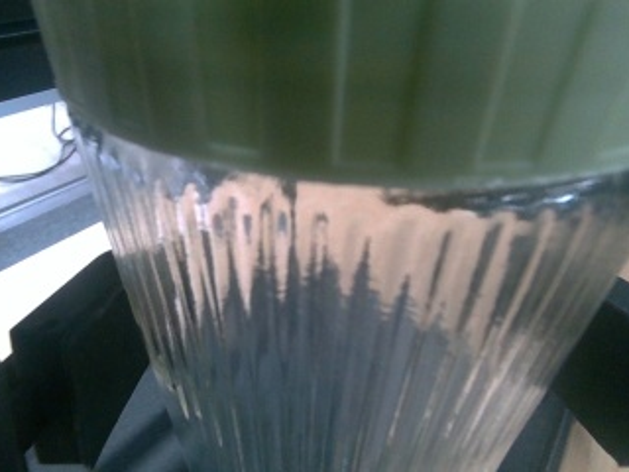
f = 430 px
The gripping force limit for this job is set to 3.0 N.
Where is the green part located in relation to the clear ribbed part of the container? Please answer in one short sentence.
The green part is on top of the clear ribbed part.
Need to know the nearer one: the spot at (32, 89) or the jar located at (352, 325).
the jar located at (352, 325)
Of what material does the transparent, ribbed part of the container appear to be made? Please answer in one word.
Glass
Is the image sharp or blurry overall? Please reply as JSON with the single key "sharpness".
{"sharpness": "blurry"}
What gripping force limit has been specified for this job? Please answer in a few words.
3.0 N
